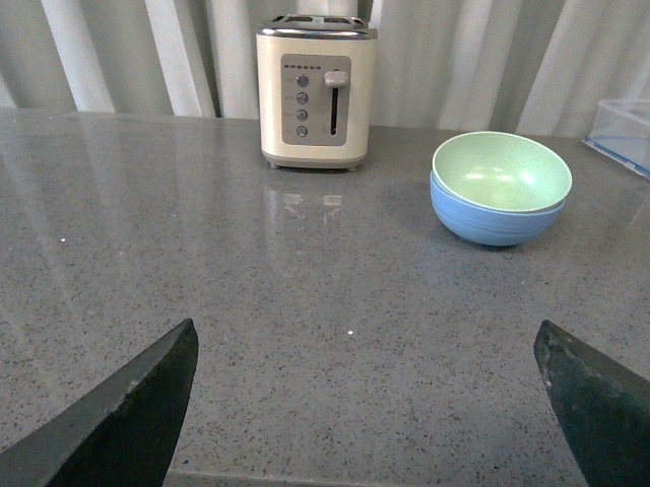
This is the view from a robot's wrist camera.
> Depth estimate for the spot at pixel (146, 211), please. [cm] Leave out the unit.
46.7
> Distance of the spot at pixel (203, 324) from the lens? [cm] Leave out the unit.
31.5
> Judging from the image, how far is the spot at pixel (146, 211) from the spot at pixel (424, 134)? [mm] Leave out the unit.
525
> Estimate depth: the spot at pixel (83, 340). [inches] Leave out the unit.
11.6
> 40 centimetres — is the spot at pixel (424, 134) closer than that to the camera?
no
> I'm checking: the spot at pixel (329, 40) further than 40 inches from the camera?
no
